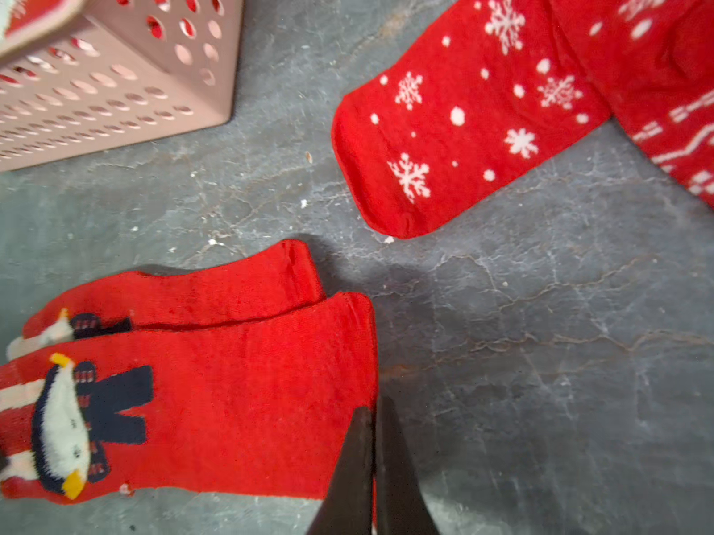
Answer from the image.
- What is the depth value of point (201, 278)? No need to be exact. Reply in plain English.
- The camera sees point (201, 278) at a depth of 7in.
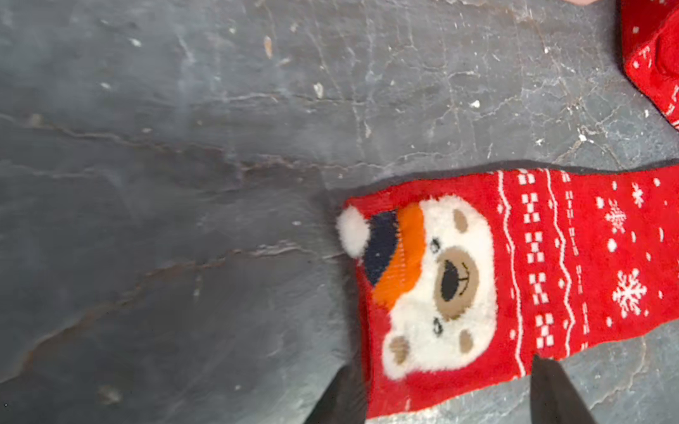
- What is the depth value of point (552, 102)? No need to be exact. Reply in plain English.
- The camera sees point (552, 102) at a depth of 8in.
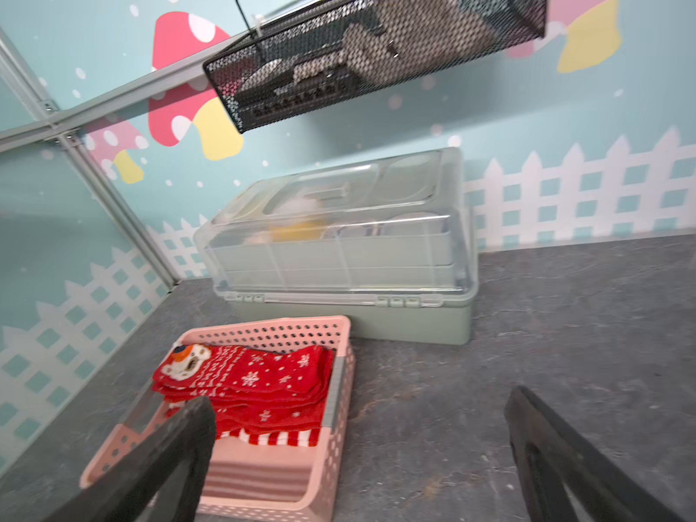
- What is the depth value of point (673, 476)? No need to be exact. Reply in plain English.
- The camera sees point (673, 476) at a depth of 11in.
